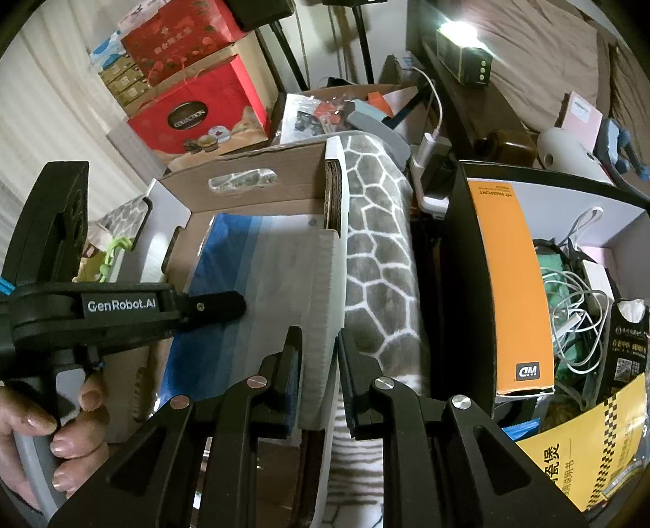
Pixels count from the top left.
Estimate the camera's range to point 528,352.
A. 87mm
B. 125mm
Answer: A.
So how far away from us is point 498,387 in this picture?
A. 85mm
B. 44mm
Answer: A.
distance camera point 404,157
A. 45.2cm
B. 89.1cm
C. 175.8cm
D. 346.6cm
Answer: A.
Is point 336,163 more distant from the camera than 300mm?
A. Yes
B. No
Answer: B.
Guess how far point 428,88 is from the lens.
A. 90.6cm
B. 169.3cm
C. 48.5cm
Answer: C.
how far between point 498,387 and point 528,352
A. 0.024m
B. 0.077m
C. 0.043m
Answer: A.
